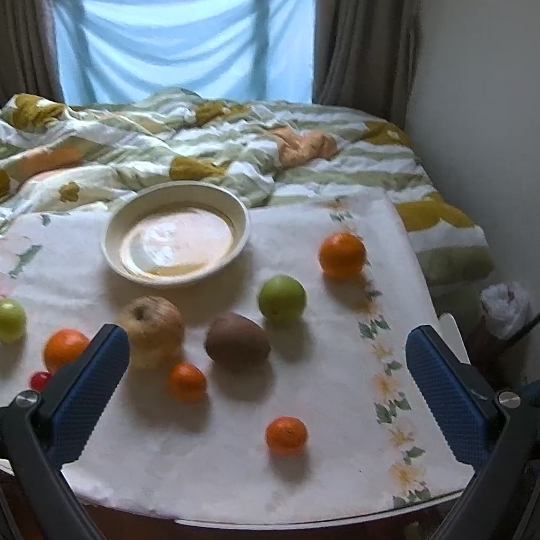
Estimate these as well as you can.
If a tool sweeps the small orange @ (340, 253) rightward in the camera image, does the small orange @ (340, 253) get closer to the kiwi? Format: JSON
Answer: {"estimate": "no"}
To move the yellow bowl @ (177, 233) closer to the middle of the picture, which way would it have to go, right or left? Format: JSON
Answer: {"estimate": "right"}
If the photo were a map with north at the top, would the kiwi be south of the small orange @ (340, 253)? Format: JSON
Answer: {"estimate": "yes"}
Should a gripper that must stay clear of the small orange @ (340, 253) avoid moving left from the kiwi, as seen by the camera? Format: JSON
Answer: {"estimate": "no"}
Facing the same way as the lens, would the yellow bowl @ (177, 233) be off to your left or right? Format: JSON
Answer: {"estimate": "left"}
